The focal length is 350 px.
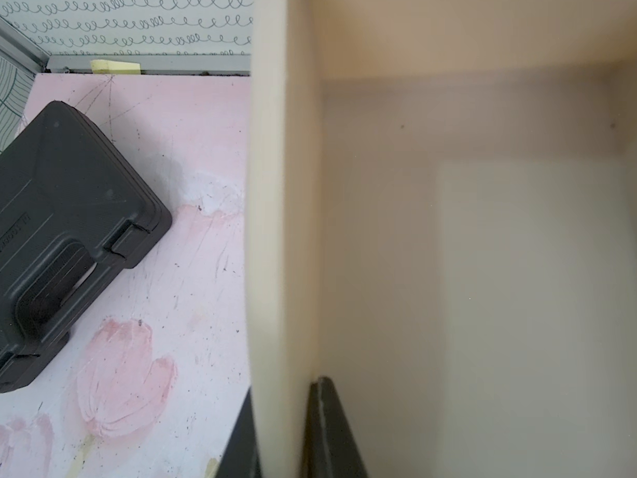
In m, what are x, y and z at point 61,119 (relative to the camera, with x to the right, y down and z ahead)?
(-0.272, -0.119, 0.338)

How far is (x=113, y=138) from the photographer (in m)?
0.399

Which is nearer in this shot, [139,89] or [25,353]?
[25,353]

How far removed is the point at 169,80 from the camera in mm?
403

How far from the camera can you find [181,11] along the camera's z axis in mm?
359

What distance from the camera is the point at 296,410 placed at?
0.235 ft

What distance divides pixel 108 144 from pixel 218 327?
224 millimetres

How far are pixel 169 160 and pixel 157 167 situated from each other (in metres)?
0.017

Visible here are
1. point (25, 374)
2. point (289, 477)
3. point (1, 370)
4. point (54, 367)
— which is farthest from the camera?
point (54, 367)

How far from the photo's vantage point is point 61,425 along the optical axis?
35.0 centimetres

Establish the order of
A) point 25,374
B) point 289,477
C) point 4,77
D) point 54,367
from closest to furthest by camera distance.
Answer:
1. point 289,477
2. point 25,374
3. point 54,367
4. point 4,77

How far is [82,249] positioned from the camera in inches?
13.16

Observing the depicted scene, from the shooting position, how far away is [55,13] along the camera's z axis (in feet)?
1.244

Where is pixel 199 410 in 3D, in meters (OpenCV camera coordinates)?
(-0.113, 0.149, 0.335)

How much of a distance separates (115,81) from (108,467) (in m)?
0.405

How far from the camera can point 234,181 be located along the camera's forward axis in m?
0.369

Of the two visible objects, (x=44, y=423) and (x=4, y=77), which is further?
(x=4, y=77)

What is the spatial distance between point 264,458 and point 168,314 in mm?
327

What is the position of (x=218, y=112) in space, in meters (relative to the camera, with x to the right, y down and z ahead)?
(-0.118, -0.138, 0.387)

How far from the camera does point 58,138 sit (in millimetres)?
334

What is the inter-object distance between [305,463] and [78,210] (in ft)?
1.119

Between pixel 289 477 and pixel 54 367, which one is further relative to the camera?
pixel 54 367

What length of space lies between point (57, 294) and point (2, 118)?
29.5 centimetres
